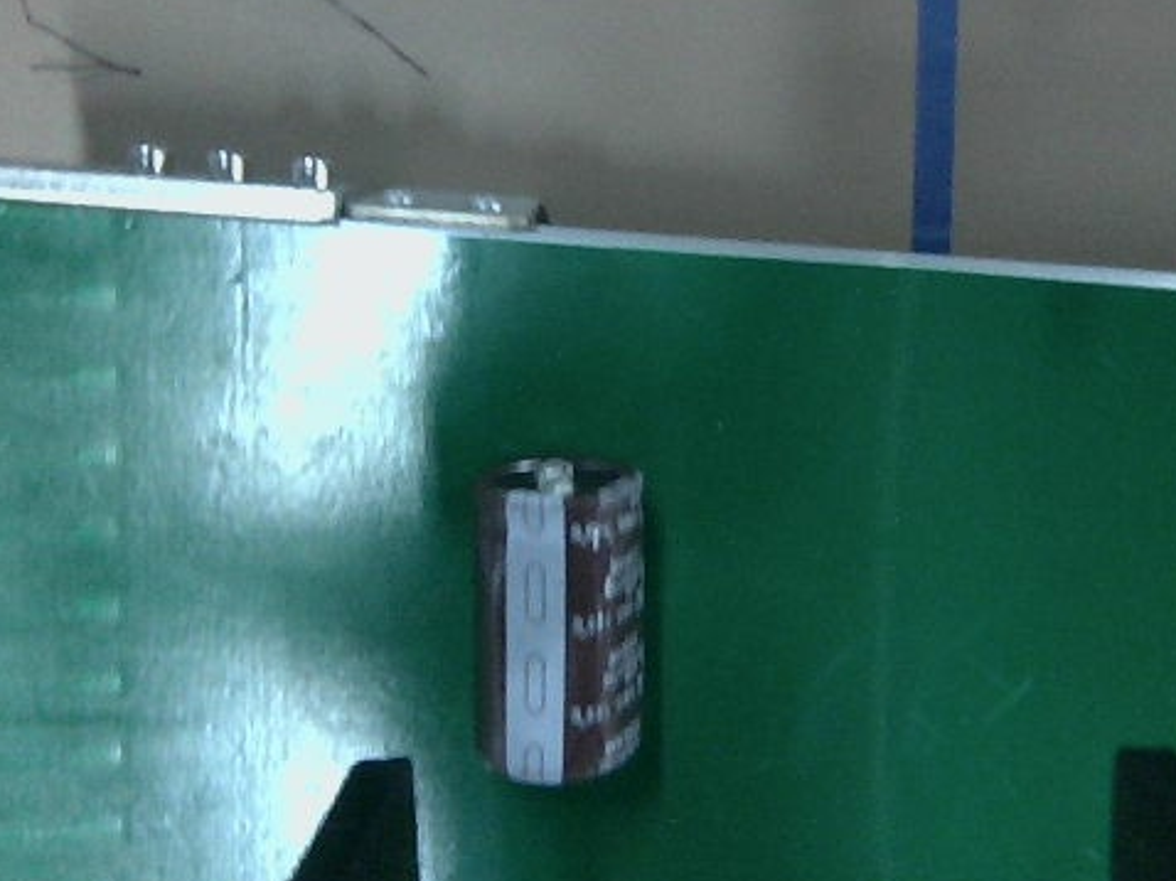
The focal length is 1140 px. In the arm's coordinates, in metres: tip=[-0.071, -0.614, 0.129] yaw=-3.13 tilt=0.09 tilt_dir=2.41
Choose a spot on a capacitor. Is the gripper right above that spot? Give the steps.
Capacitor: pixel (557, 626)
Going straight down, the gripper lands at: (708, 617)
Error right in the image ≈ -0.029 m
Error up in the image ≈ 0.005 m
Image right, in the arm's axes = (cos(yaw), sin(yaw)) = (cos(-3.13), sin(-3.13)) = (-1.000, -0.012)
Image up, in the arm's axes = (-sin(yaw), cos(yaw)) = (0.012, -1.000)
Move = error right · image right + error up · image up = -0.029 · (-1.000, -0.012) + 0.005 · (0.012, -1.000) = (0.029, -0.005) m
New position = tip + move = (-0.071, -0.614) + (0.029, -0.005) = (-0.042, -0.619) m
Distance to move = √(0.029² + (-0.005)²) = 0.029 m
Lined up (within 0.02 m)? 0.029 ≥ 0.02, so no
